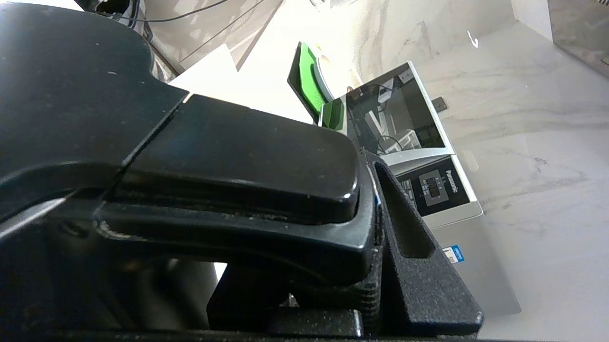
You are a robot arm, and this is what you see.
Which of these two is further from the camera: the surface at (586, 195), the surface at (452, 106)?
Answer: the surface at (452, 106)
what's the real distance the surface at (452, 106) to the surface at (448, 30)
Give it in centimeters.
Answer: 46.7 centimetres
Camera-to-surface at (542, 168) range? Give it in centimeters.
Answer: 79.5 centimetres
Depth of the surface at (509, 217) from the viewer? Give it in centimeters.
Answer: 76.2 centimetres
